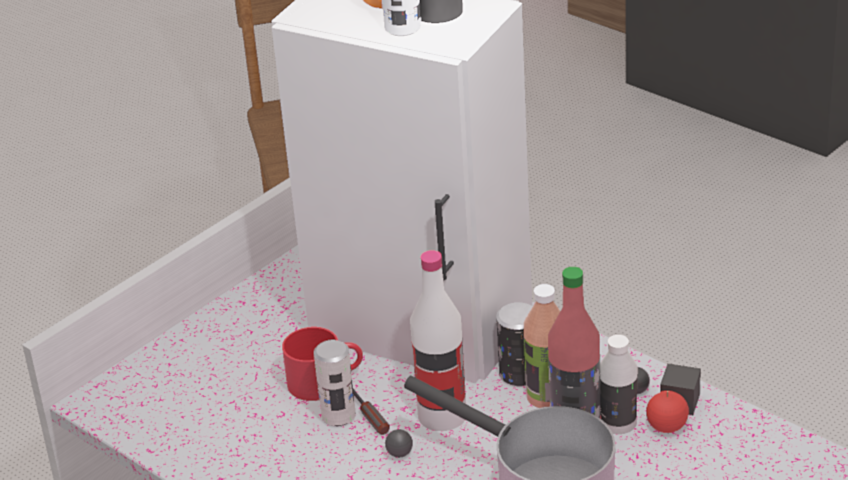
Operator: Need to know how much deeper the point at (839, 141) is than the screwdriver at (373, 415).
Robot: About 2.04 m.
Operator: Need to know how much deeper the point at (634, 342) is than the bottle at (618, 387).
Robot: About 1.53 m.
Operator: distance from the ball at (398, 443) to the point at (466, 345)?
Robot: About 0.21 m.
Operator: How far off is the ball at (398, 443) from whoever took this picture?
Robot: About 2.81 m.
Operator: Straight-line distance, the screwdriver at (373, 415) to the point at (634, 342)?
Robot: About 1.54 m.
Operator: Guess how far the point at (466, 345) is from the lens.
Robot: About 2.93 m.
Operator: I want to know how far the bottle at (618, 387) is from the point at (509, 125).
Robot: About 0.42 m.
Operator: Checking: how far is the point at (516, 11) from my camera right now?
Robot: About 2.77 m.
